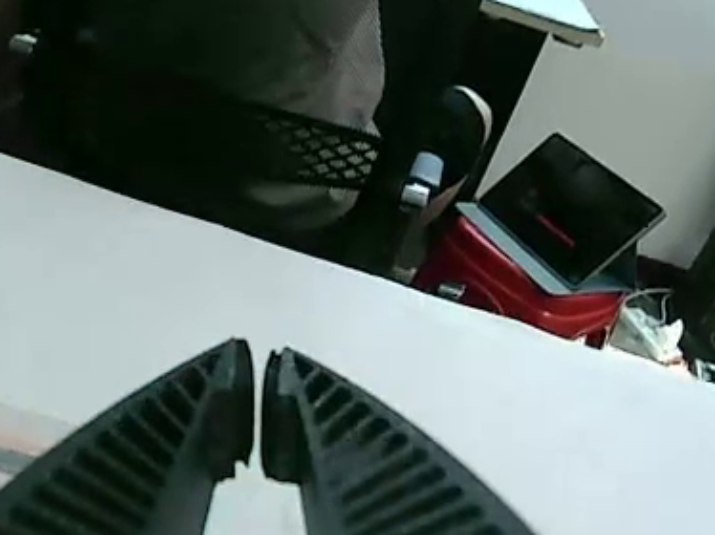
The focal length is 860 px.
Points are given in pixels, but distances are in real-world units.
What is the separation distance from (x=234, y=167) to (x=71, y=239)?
534mm

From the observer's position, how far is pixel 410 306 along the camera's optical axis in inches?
23.03

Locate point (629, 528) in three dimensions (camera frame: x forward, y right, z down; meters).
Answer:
(0.492, 0.148, 0.142)

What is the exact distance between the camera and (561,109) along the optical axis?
2323 millimetres

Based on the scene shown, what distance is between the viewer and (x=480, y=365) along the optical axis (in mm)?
560

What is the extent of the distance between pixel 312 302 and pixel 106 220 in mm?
143

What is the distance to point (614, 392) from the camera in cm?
59.2

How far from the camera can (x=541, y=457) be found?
0.512 m

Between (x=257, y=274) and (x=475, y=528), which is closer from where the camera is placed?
(x=475, y=528)

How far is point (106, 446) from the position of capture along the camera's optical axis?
0.344ft

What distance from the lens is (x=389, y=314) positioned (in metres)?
0.570

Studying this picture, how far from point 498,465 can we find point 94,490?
0.417m

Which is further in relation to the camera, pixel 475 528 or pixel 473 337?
pixel 473 337

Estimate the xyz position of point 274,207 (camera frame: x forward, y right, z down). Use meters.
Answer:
(1.073, -0.104, -0.076)

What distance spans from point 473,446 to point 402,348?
0.257 feet

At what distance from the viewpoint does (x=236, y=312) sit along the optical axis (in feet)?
1.698

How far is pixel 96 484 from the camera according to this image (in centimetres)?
9.8

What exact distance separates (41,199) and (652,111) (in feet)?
6.710

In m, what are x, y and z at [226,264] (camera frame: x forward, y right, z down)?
(0.551, -0.084, -0.002)

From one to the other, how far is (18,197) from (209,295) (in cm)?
13.9
